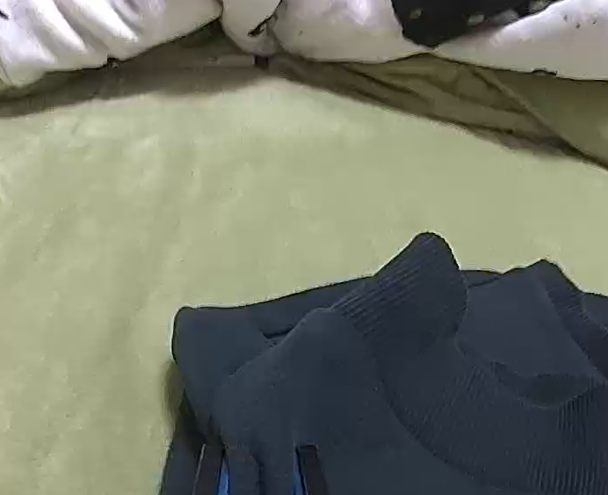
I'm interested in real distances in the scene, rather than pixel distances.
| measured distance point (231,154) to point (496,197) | 0.17 metres |
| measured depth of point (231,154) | 0.32 metres |
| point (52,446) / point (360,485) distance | 0.10 metres |
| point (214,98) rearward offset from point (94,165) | 0.09 metres |
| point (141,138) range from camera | 0.33 metres |
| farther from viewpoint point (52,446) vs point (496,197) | point (496,197) |
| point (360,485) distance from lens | 0.14 metres |
